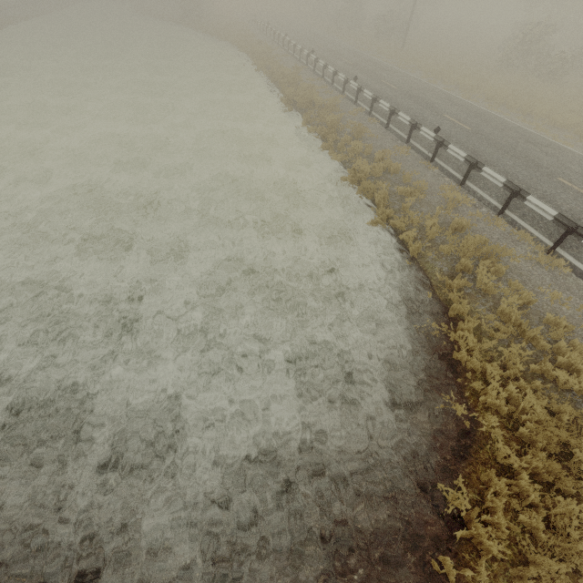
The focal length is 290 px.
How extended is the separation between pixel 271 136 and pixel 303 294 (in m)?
11.3

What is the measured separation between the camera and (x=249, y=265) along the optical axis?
331 inches

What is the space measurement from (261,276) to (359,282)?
2691mm

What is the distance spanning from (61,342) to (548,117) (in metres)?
26.0

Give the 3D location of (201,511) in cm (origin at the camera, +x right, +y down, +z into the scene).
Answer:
(-137, 335, 445)

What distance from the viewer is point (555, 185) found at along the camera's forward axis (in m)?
10.9

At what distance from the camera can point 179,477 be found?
4742 millimetres

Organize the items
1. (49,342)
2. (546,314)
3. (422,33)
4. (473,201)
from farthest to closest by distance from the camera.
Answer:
(422,33) → (473,201) → (546,314) → (49,342)

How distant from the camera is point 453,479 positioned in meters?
4.76

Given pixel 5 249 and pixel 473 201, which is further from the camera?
pixel 473 201

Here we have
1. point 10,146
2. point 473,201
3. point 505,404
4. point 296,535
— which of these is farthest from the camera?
point 10,146

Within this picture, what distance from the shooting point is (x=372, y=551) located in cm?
416

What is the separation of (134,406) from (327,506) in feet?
12.6

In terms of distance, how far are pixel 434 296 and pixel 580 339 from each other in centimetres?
310

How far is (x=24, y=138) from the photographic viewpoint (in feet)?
45.8

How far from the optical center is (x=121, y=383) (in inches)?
228

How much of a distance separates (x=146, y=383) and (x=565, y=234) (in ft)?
36.4

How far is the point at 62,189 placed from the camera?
10875 millimetres

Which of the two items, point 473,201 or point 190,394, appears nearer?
point 190,394

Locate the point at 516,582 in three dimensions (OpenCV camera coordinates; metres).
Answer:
(3.01, 3.90, 3.90)

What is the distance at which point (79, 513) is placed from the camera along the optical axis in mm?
4367

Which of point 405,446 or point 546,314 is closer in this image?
point 405,446
